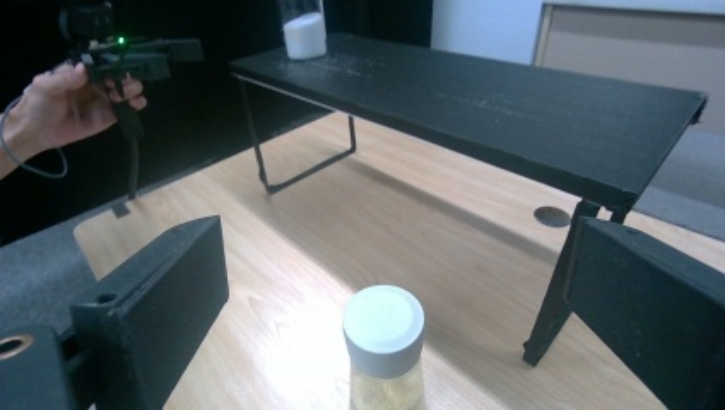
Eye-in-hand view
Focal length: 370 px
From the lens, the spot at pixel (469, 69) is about 20.1 inches away.
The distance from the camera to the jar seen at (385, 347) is 11.2 inches.
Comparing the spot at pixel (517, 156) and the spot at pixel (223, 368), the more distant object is the spot at pixel (223, 368).
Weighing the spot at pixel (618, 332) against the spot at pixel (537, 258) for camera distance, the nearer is the spot at pixel (618, 332).
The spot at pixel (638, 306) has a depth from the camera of 2.9 inches.
